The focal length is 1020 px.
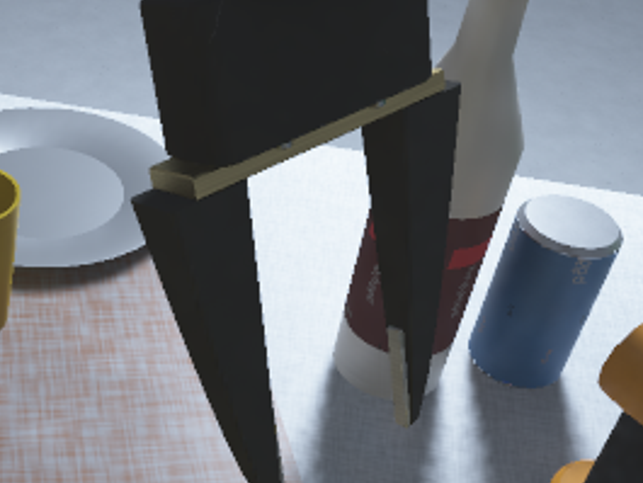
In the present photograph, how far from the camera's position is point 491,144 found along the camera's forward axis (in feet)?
1.952

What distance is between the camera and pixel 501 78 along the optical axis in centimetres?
58.8

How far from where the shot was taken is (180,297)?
0.259 metres

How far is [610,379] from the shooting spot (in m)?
0.565

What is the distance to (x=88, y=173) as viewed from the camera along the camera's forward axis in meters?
0.848

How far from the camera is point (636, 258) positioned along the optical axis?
89.0 centimetres

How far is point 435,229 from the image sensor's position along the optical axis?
316mm
